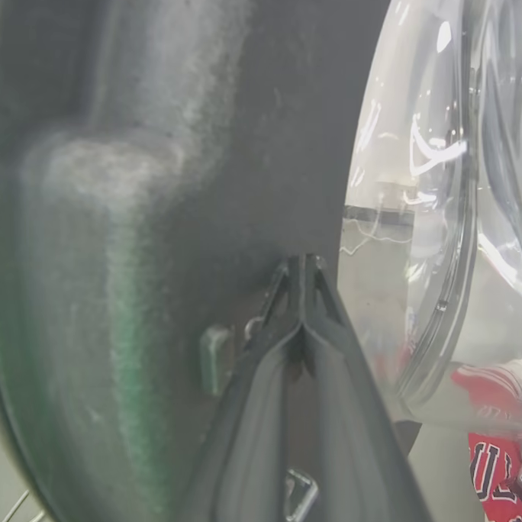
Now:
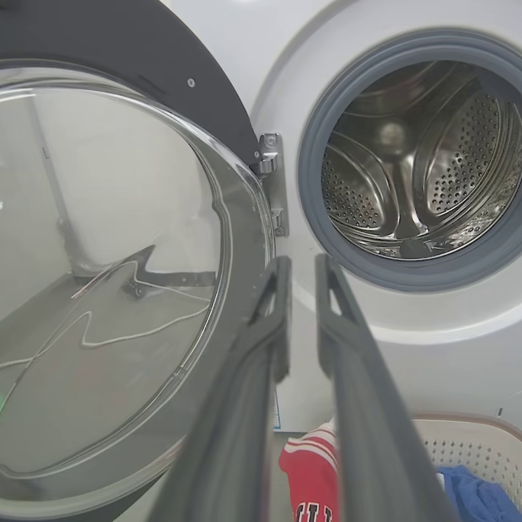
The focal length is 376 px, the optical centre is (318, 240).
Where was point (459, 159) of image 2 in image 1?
out of view
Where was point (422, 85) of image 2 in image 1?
out of view
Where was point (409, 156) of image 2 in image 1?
out of view
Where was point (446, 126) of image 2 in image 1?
out of view
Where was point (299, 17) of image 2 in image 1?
out of view
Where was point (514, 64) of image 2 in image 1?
out of view
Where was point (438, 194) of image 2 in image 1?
out of view
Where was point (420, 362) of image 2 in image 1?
out of view
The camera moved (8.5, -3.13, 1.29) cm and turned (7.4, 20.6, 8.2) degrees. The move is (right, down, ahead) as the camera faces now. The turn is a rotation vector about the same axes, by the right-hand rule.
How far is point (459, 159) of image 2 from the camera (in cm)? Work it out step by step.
In image 1: out of view, so can't triangulate
Depth by eye ≈ 84.3 cm
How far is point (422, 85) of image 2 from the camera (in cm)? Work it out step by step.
In image 1: out of view, so can't triangulate
Depth by eye ≈ 77.7 cm
